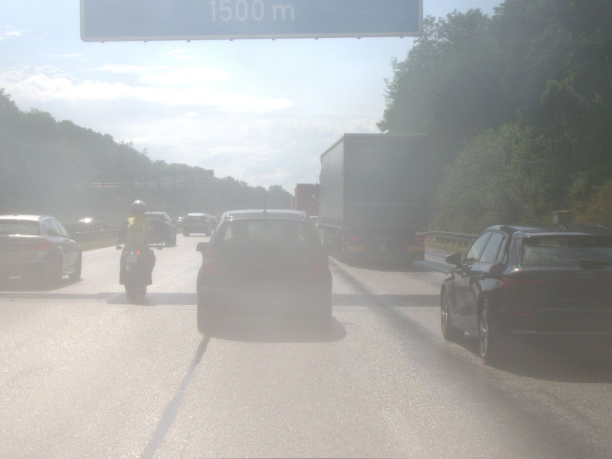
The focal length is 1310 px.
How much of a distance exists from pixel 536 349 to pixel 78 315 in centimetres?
838

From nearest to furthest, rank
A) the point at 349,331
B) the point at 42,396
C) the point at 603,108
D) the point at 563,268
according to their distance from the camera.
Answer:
the point at 42,396 < the point at 563,268 < the point at 349,331 < the point at 603,108

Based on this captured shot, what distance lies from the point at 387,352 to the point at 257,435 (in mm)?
5841

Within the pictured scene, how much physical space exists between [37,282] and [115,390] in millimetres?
14644

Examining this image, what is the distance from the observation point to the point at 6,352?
14.3 m

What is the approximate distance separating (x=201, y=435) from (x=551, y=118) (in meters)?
55.6

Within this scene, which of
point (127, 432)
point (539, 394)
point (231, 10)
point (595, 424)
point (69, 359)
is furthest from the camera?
point (231, 10)

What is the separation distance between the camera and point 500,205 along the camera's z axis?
6334cm

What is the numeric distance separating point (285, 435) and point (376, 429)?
0.71 meters

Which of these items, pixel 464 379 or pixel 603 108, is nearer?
pixel 464 379

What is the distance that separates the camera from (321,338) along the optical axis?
1631 centimetres

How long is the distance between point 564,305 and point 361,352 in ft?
9.31

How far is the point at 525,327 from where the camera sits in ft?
41.2

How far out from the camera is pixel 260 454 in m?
8.30

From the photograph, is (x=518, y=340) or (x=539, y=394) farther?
(x=518, y=340)

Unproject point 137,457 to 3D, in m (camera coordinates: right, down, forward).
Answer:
(-1.07, 1.44, 8.33)

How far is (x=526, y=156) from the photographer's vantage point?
217 feet

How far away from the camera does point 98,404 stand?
10.4 m

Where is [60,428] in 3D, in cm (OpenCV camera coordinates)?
(-174, 140, 927)

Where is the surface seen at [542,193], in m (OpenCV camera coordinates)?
(10.68, -1.62, 59.40)

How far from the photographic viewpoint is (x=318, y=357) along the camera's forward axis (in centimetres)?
1417

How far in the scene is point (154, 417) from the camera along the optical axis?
391 inches
